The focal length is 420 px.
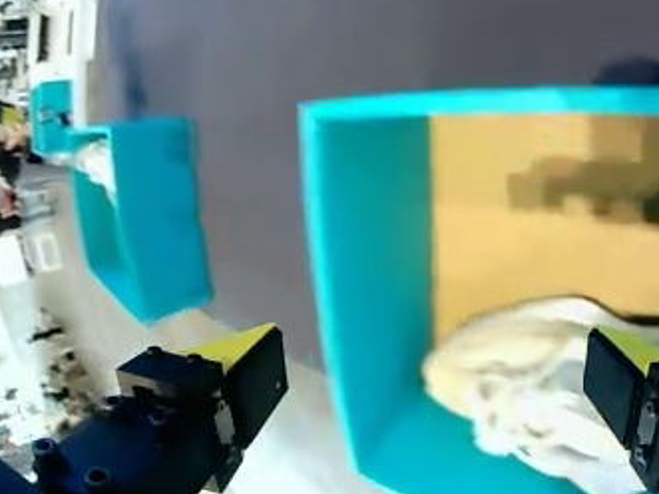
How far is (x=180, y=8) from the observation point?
1.910ft

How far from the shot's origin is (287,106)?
1.474 ft

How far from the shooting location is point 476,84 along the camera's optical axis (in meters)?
0.30

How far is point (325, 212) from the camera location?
25.9 centimetres

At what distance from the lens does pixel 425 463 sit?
322 mm

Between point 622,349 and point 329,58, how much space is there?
1.258ft

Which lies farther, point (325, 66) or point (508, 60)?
point (325, 66)

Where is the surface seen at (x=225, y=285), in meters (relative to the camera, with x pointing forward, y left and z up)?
(0.656, 0.166, -0.064)

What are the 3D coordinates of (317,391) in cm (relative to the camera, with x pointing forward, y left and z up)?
(203.8, 8.8, -72.2)

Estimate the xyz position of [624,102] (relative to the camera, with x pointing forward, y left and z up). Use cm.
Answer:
(12.4, -11.0, 5.2)

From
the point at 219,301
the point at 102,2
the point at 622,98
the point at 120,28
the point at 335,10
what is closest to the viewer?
the point at 622,98

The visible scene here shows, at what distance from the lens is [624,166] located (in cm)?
23.3

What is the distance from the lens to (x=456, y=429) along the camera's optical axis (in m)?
0.35

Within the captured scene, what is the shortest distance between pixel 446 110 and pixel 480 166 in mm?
148

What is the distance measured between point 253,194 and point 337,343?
29.9cm

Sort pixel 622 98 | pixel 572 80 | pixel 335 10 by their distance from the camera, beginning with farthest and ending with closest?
pixel 335 10 > pixel 572 80 > pixel 622 98

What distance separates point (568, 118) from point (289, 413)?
2362 mm

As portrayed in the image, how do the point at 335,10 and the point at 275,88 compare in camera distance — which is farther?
the point at 275,88

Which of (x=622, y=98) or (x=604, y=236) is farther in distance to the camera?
(x=604, y=236)

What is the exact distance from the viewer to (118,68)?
82.8cm

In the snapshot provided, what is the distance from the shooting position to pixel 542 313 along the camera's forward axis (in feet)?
0.96

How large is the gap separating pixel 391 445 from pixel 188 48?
0.59 metres

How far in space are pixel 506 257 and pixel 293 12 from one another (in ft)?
1.10
